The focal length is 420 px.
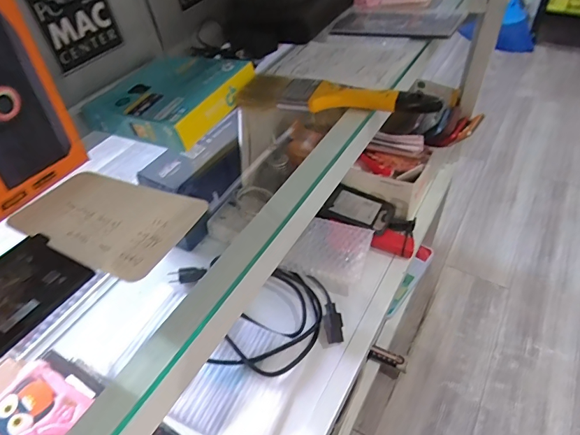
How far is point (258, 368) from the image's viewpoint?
0.541 m

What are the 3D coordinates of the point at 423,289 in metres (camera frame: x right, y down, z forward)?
(0.297, 0.161, 0.944)

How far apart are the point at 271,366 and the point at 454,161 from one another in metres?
0.534

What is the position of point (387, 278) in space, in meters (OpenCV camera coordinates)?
(0.145, 0.091, 0.630)

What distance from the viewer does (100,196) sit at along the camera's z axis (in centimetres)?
37.0

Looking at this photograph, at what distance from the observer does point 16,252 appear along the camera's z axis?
32.0 cm

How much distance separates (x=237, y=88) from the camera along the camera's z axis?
0.435 m

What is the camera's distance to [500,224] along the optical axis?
1145mm

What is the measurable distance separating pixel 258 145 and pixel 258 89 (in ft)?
0.797

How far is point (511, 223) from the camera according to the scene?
1151mm

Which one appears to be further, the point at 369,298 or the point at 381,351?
the point at 381,351

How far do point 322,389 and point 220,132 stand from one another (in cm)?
40.5

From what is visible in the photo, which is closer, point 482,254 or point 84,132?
point 84,132

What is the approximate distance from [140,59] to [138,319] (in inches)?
13.87

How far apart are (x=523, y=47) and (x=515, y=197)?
2.586 feet

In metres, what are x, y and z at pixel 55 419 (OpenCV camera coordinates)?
(-0.256, 0.220, 0.462)

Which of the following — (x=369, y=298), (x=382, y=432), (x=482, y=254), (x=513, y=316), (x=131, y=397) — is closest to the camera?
(x=131, y=397)

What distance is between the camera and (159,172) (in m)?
0.608

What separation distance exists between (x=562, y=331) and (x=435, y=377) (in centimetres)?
29.5

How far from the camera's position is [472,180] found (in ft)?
3.973

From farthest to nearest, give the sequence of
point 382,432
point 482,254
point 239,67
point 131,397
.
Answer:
point 482,254
point 382,432
point 239,67
point 131,397

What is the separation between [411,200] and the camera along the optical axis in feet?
2.218

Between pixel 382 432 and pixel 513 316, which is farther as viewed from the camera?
pixel 513 316
